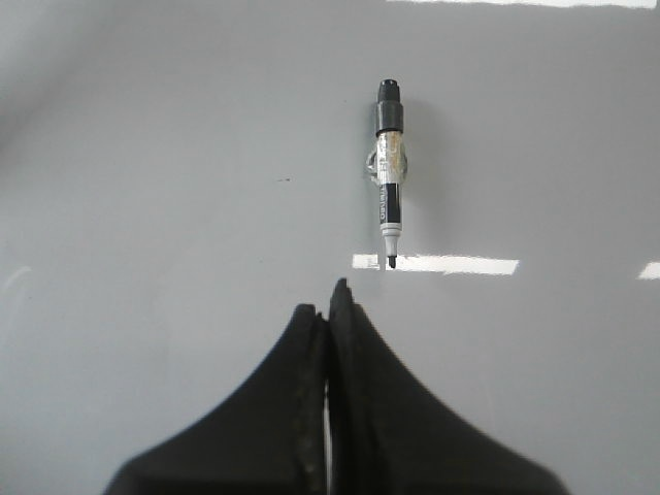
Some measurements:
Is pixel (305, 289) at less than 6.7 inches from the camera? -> Nope.
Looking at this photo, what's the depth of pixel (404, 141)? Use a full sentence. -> From the viewpoint of this photo, pixel (404, 141) is 15 inches away.
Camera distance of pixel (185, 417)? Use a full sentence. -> From where the picture was taken, pixel (185, 417) is about 14 inches away.
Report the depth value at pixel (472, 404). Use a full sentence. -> Looking through the camera, pixel (472, 404) is about 14 inches away.
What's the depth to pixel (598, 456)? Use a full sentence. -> Relative to the camera, pixel (598, 456) sits at a depth of 14 inches.
